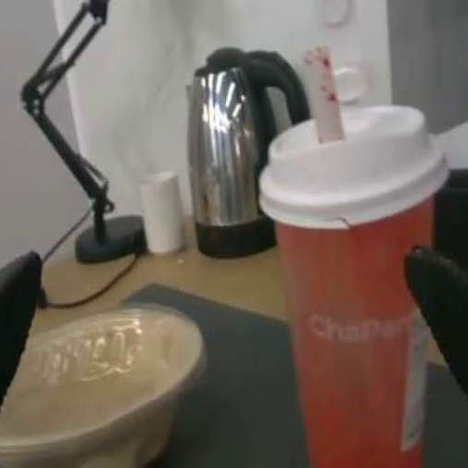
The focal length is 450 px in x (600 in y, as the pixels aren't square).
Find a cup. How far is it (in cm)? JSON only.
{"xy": [161, 197], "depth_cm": 74.3}
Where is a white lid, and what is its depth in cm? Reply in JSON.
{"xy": [386, 167], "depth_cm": 18.7}
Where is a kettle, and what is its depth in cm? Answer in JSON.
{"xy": [232, 128], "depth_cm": 67.3}
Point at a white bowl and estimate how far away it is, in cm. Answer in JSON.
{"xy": [46, 440], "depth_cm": 29.9}
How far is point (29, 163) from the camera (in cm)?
119.9
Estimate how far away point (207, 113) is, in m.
0.682
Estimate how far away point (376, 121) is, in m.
0.211
